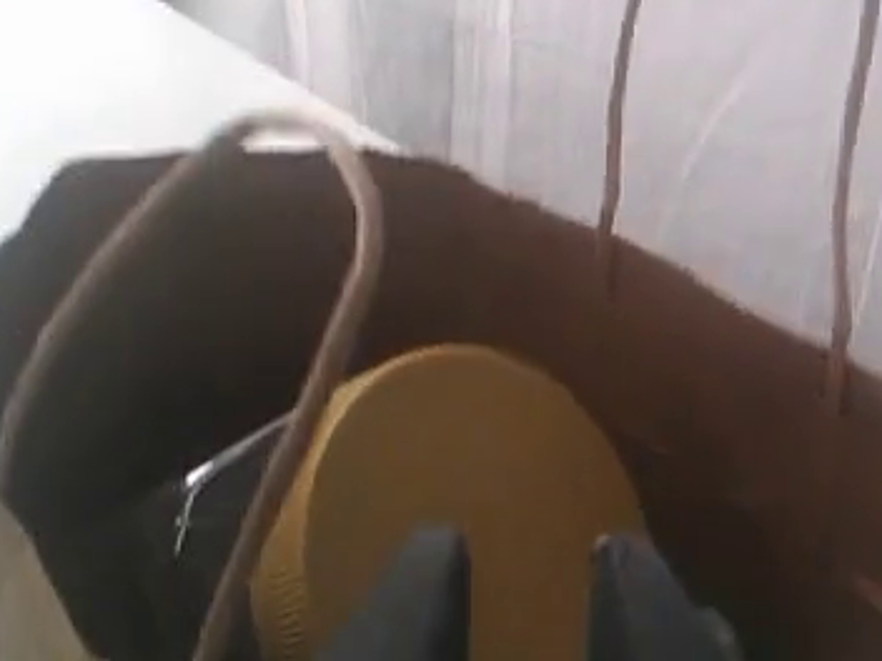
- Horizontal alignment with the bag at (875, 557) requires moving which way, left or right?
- right
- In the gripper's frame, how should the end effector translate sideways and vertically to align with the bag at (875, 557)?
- right: 3.5 in, down: 3.9 in
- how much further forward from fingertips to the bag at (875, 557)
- about 6.4 in
